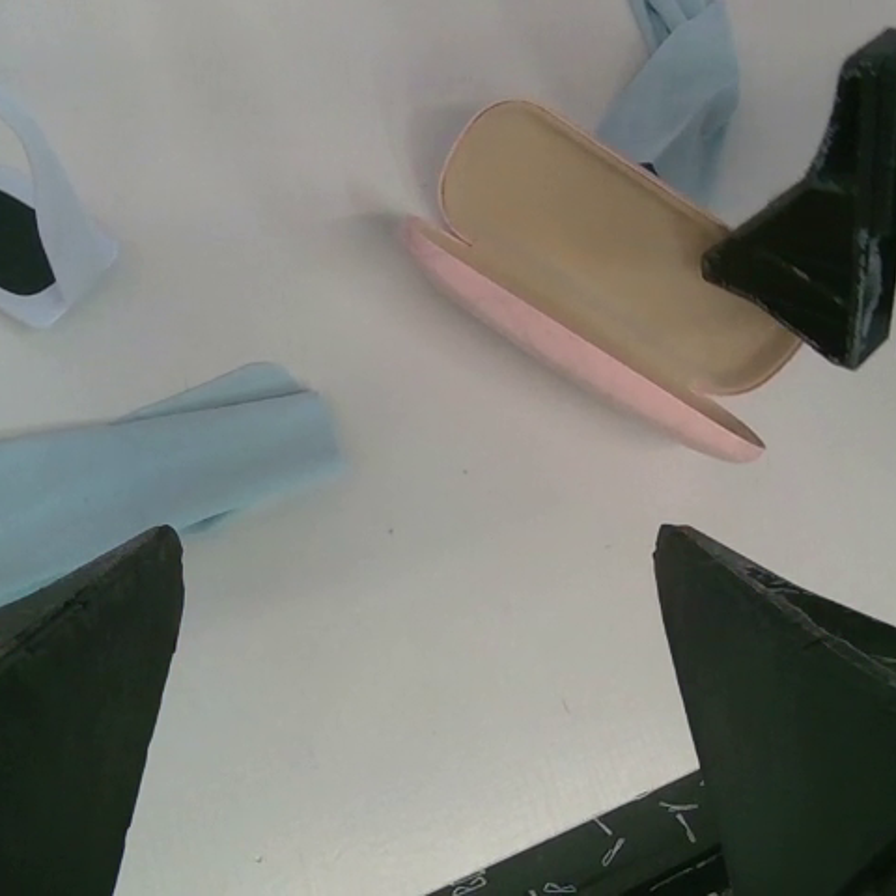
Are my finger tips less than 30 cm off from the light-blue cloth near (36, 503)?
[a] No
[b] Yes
[b] Yes
